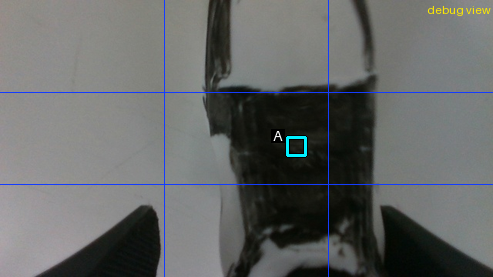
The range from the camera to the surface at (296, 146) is 8.3 cm.
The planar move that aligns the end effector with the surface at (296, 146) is 0.5 cm right and 4.0 cm up.
